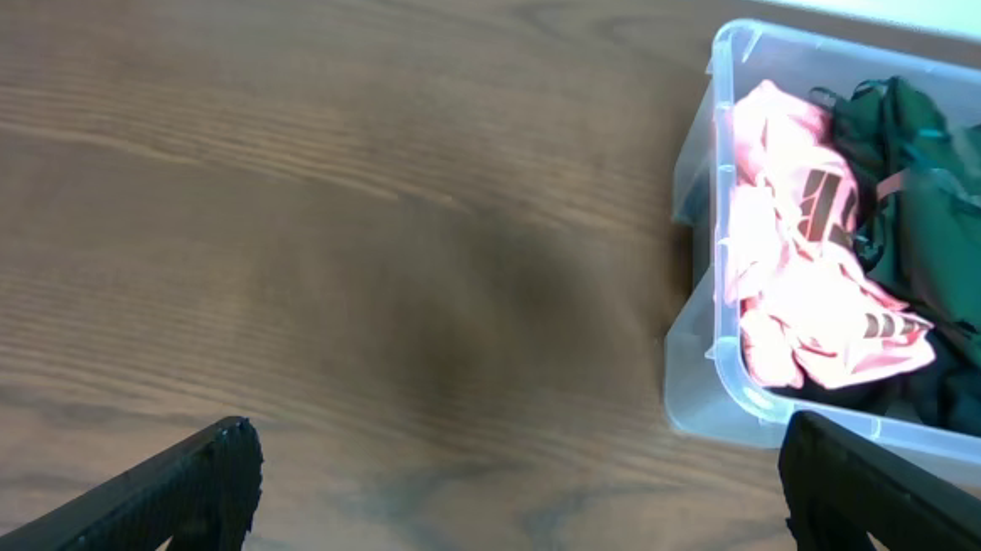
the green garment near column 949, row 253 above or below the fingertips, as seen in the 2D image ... Above
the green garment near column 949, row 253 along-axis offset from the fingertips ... 0.18 m
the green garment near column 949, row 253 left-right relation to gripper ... Right
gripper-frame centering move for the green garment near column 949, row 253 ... Right: 0.23 m and down: 0.05 m
